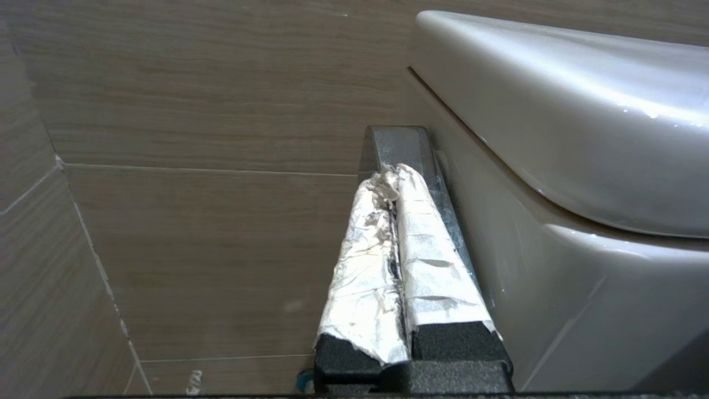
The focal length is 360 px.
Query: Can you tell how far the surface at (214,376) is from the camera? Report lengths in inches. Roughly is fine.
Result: 26
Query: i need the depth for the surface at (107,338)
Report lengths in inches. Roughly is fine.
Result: 20
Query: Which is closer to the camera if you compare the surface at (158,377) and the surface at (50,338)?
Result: surface at (50,338)
